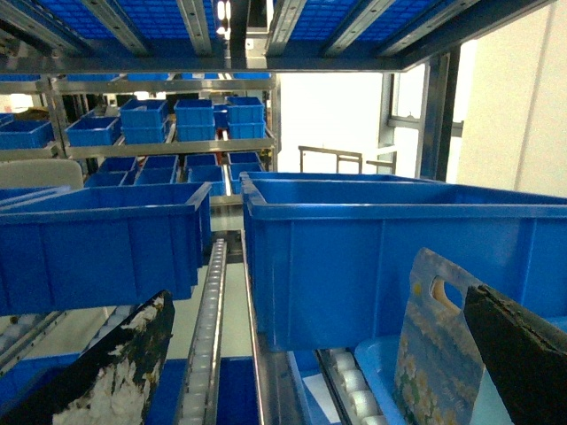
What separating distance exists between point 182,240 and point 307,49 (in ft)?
1.926

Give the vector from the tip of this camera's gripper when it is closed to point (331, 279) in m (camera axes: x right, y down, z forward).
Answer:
(0.032, 0.043, 0.288)

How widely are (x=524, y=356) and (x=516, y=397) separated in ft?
0.038

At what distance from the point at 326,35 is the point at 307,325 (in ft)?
2.314

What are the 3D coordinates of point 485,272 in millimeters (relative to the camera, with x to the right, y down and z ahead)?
(227, 64, 424)

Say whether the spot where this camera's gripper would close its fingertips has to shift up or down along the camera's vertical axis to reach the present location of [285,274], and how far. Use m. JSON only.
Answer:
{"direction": "down", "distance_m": 0.036}

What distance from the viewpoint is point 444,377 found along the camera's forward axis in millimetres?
263

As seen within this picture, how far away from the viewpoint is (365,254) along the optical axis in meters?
0.387

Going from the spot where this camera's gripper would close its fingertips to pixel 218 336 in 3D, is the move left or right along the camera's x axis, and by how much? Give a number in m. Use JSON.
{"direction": "left", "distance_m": 0.117}

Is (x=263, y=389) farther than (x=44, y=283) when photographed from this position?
No

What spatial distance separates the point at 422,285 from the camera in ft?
1.013

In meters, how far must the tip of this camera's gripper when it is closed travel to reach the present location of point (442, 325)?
0.211

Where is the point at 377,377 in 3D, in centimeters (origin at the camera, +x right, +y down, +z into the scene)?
(8.0, 15.2, 34.0)

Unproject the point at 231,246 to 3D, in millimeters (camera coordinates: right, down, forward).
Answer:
(-180, 80, 1033)

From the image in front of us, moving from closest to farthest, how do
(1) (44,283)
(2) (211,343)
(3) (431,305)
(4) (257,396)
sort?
1. (3) (431,305)
2. (4) (257,396)
3. (2) (211,343)
4. (1) (44,283)

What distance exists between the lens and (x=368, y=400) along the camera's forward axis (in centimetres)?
35.3

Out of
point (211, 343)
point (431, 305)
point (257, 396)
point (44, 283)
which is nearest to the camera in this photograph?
point (431, 305)

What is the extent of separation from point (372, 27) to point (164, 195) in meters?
0.654

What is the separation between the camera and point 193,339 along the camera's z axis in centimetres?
49.8

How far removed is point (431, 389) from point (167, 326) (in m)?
0.254

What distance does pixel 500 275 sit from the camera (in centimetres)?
42.8

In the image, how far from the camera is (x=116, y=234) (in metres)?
0.568

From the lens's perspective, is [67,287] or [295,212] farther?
[67,287]

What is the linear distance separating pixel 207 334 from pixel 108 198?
60.5cm

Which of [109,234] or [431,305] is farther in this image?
[109,234]

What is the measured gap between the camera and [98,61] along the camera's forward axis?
2.685ft

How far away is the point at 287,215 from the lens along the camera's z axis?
14.02 inches
